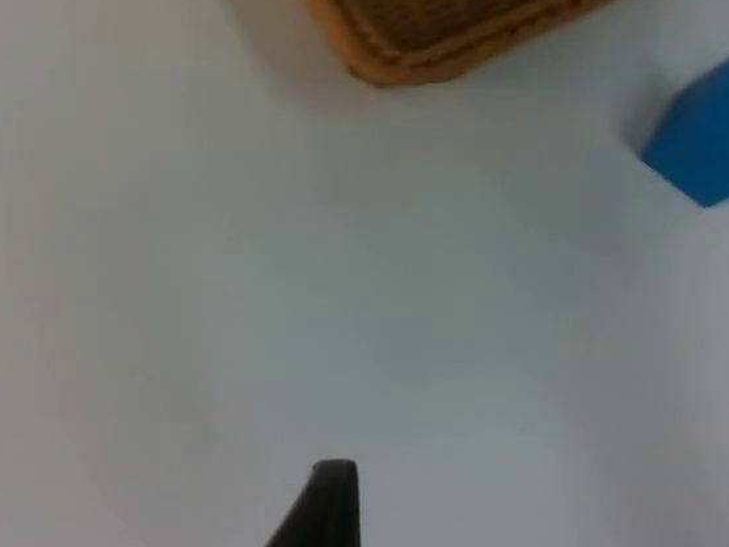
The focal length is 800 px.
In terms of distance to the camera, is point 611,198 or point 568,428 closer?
point 568,428

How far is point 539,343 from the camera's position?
0.396m

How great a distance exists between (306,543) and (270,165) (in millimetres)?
309

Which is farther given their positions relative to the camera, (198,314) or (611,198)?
(611,198)

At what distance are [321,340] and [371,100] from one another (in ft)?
0.412

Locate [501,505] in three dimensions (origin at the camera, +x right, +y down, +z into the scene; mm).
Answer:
(64, 108, 372)

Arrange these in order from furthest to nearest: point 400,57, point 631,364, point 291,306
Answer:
point 631,364
point 291,306
point 400,57

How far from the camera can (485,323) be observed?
39.2 centimetres

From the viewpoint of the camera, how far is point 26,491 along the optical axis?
0.327 m

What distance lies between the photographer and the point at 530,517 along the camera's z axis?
1.228 feet

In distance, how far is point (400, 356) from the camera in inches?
14.89

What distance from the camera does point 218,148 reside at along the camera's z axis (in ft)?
1.251

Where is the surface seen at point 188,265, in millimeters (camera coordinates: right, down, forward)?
(-80, -4, 365)

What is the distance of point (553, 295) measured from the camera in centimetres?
40.5

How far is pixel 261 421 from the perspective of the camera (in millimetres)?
356

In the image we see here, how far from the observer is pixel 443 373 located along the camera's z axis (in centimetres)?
38.1

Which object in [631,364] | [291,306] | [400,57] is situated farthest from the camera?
[631,364]

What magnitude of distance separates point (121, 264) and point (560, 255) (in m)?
0.214

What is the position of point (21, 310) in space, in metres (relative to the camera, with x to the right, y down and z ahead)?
(-0.145, 0.016, 0.344)

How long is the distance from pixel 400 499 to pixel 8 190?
8.63 inches

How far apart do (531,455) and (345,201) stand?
0.496 ft

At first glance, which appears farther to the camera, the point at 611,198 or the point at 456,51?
the point at 611,198

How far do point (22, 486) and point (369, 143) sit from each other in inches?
8.58
